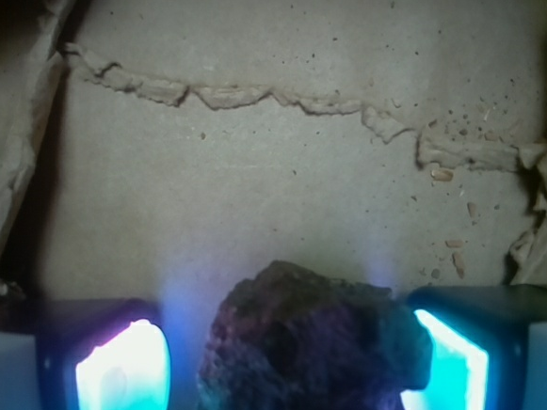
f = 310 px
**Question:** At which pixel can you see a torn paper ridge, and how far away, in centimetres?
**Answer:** (262, 94), 6.4 cm

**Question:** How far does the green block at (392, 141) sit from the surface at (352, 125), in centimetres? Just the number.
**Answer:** Can't see any green block

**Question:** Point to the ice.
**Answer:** No ice visible

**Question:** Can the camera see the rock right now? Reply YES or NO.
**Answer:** YES

